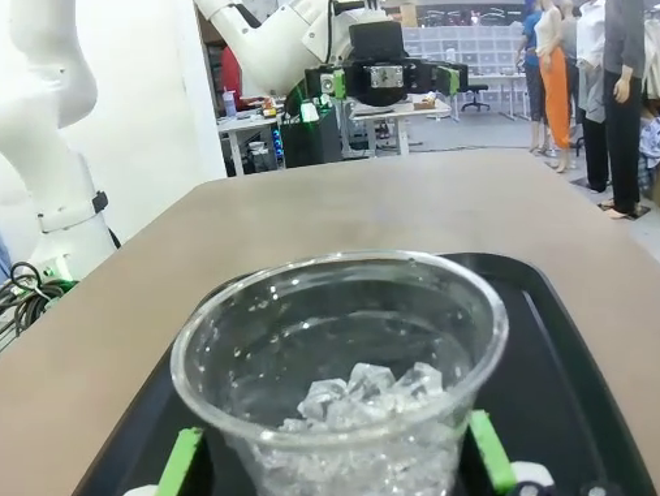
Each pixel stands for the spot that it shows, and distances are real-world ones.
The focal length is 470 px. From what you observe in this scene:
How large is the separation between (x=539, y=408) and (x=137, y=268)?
0.423m

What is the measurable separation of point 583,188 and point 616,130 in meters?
0.703

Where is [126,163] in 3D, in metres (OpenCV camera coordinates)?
(-0.783, -0.340, 1.680)

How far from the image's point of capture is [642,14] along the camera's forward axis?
6.764ft

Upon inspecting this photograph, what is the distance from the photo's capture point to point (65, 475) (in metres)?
0.217

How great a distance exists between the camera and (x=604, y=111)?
2.856 m

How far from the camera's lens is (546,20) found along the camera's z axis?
325.6cm

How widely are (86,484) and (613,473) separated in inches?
10.01

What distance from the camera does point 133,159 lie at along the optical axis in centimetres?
167.1

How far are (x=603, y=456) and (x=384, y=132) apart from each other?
3.539m

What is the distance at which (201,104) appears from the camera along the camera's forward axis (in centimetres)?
167.0

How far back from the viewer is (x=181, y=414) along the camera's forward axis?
258 mm

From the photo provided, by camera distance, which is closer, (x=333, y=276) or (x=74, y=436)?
(x=333, y=276)

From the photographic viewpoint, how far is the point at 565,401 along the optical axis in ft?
0.735

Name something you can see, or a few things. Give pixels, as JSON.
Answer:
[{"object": "iced cup", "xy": [336, 385]}]

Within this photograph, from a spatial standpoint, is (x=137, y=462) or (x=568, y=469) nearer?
(x=568, y=469)

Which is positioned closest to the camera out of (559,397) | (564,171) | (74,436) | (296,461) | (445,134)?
(296,461)

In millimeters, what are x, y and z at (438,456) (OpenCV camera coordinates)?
(28, 53, 109)
